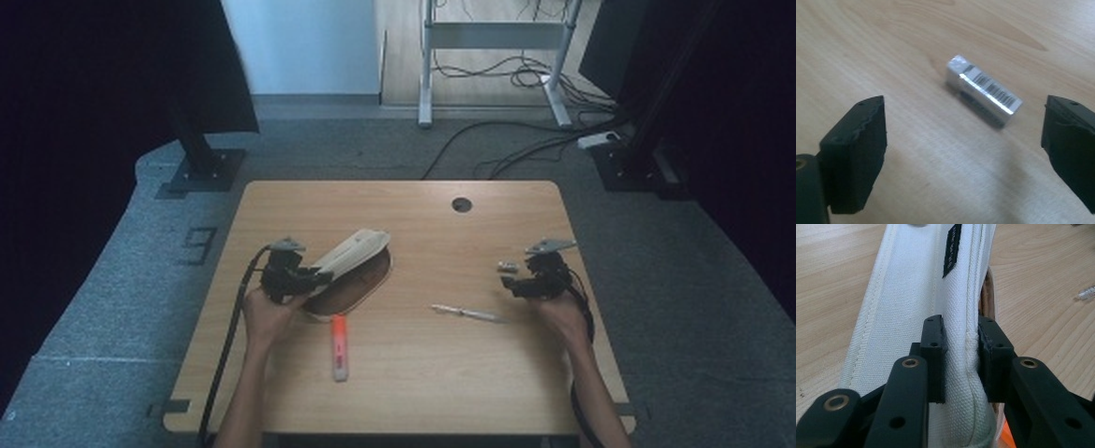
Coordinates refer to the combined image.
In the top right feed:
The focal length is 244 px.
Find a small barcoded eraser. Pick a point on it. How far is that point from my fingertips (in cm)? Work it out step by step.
Where the fingertips would meet: at (962, 111), depth: about 11.2 cm
Small barcoded eraser: at (983, 91), depth: about 12.7 cm
Ahead = object depth - fingertip depth = 12.7 - 11.2 = 1.5 cm
Right of the fingertips: about 1.2 cm
Down from the fingertips: about -1.0 cm
Distance = sqrt(ahead^2 + right^2 + down^2) = sqrt(1.5^2 + 1.2^2 + (-1.0)^2) = 2.2 cm
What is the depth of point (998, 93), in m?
0.126
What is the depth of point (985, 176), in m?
0.122
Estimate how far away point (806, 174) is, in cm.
6.0
